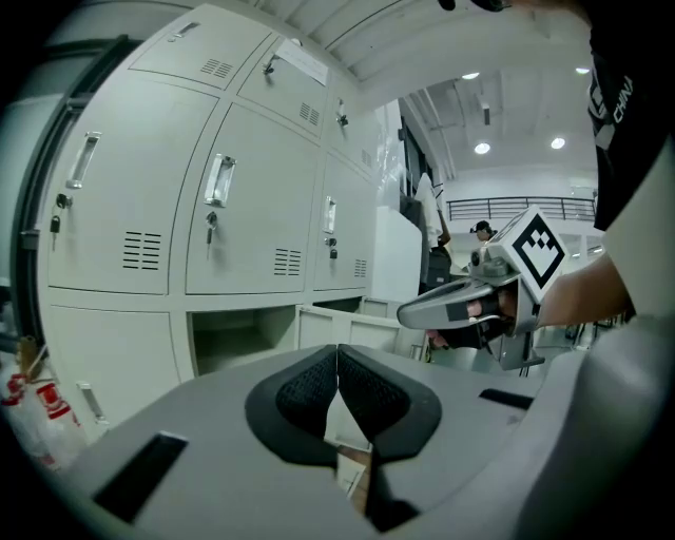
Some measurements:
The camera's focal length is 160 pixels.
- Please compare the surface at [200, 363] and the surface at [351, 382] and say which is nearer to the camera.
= surface at [351, 382]
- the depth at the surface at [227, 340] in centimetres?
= 54.0
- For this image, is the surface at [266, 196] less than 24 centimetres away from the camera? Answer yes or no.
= No
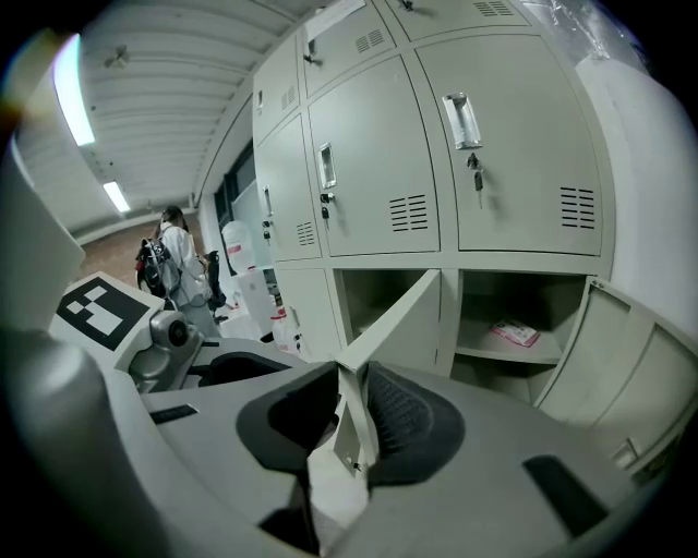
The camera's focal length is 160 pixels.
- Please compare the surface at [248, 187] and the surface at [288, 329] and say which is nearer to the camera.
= surface at [288, 329]
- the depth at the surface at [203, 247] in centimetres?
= 346.8
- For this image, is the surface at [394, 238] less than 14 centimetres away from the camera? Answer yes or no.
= No
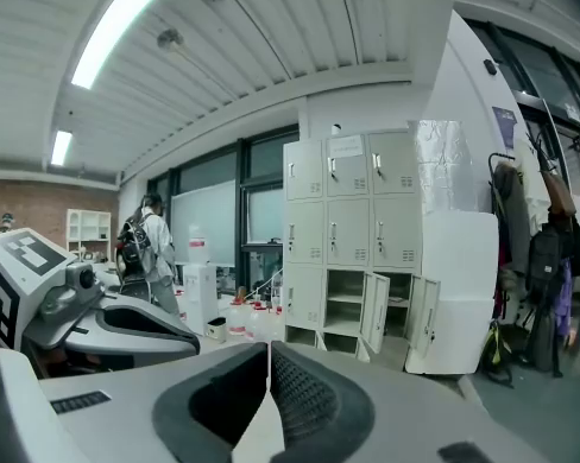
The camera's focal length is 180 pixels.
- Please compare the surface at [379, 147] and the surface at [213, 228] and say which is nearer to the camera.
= surface at [379, 147]
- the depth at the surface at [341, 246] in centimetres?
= 122.2
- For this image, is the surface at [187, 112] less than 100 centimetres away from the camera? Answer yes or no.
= No
